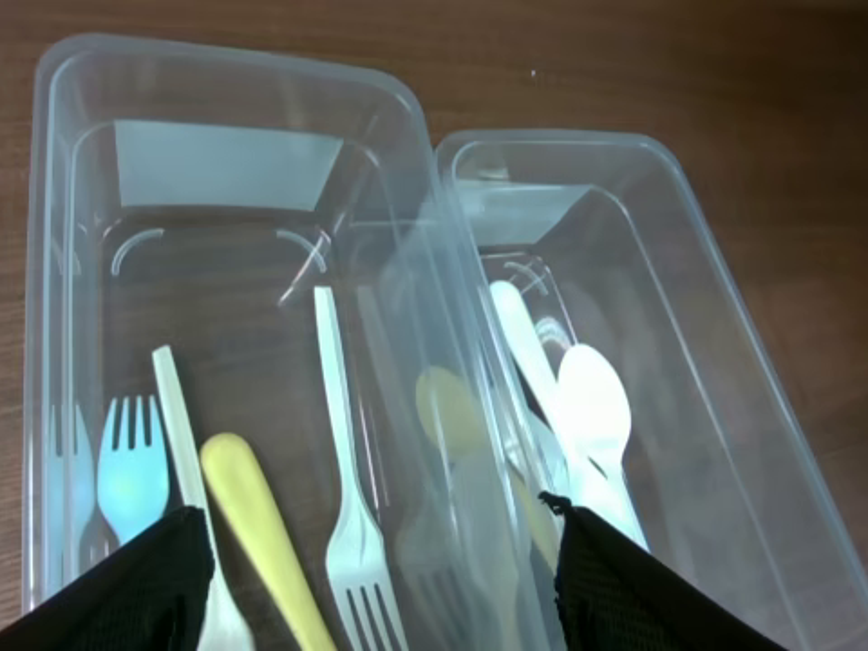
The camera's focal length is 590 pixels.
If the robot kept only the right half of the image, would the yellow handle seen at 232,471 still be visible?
No.
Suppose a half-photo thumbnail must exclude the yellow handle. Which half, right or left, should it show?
Right.
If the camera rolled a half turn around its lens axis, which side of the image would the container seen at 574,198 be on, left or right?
Left.
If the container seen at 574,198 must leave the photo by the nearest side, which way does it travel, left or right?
Right.
